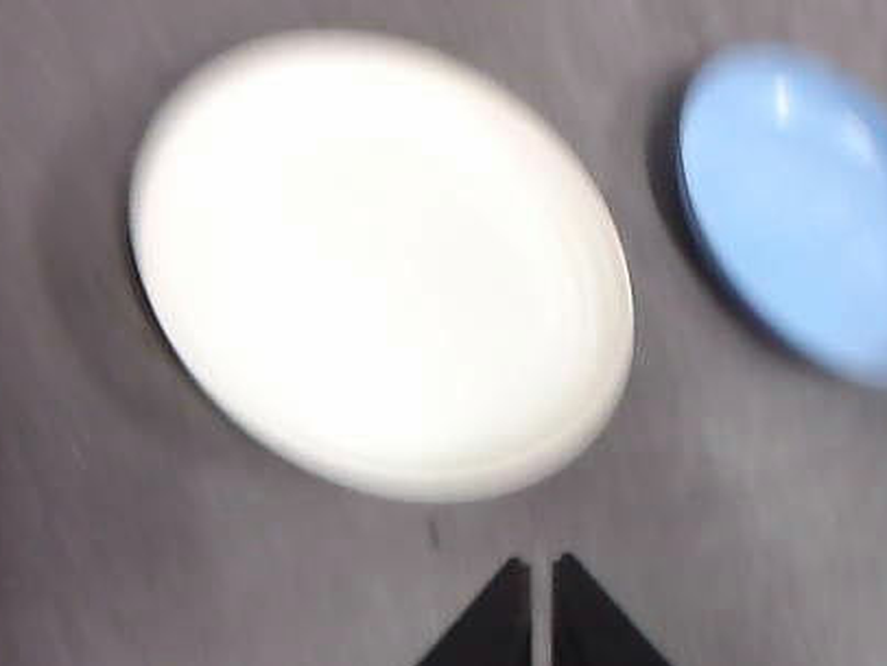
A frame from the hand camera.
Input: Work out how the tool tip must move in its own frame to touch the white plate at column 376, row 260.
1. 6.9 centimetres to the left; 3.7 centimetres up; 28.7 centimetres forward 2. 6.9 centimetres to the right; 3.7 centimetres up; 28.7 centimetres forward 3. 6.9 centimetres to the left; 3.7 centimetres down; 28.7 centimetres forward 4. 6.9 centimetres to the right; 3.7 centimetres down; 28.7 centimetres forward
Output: 3
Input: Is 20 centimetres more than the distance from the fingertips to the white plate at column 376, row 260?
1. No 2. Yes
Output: 1
